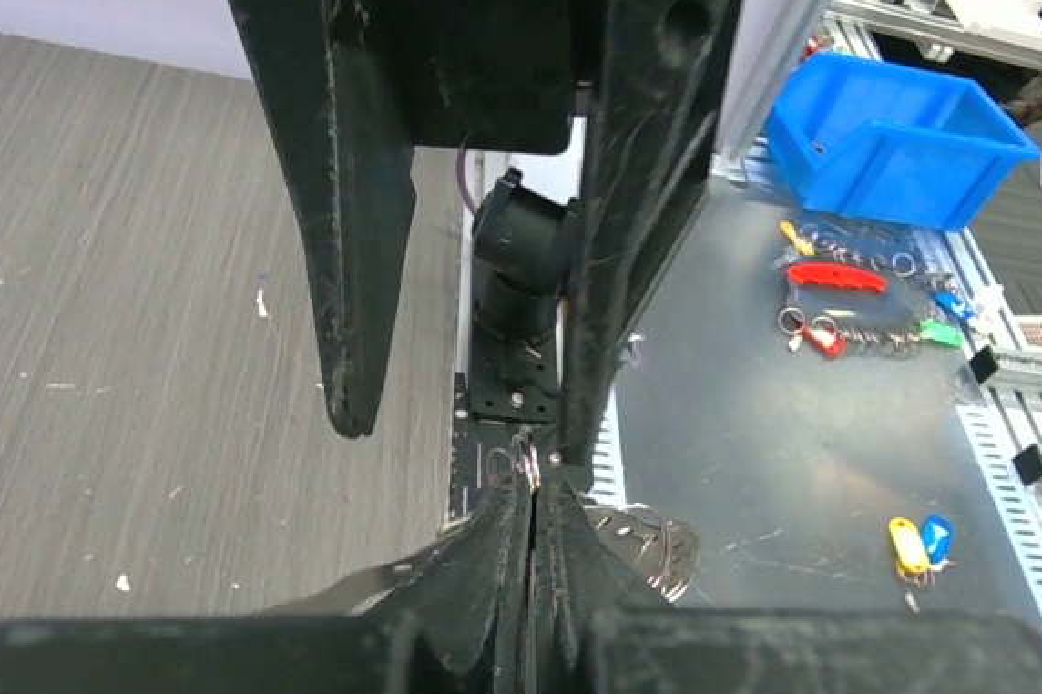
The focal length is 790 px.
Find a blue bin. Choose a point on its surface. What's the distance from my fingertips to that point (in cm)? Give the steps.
Where the fingertips would meet: at (527, 485), depth ≈ 14.9 cm
Blue bin: at (897, 148), depth ≈ 79.1 cm
Forward = object depth - fingertip depth = 79.1 - 14.9 = 64.2 cm
Right of the fingertips ≈ 36.3 cm
Down from the fingertips ≈ -26.3 cm
Distance = sqrt(forward^2 + right^2 + down^2) = sqrt(64.2^2 + 36.3^2 + (-26.3)^2) = 78.3 cm
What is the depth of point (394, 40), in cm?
16.4
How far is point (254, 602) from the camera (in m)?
0.473
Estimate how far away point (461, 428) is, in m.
0.585
